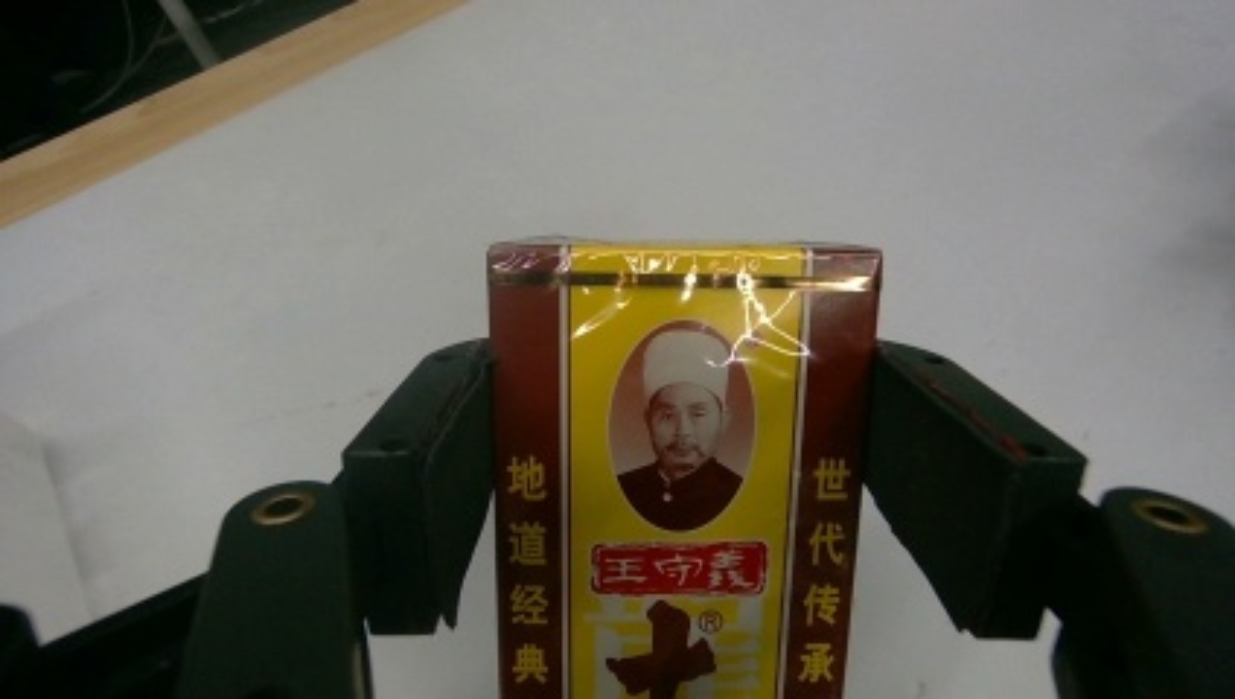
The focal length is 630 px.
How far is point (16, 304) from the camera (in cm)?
23.7
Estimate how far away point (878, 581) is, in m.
0.161
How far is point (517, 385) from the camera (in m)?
0.092
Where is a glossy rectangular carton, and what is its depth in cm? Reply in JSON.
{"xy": [683, 350], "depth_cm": 9.1}
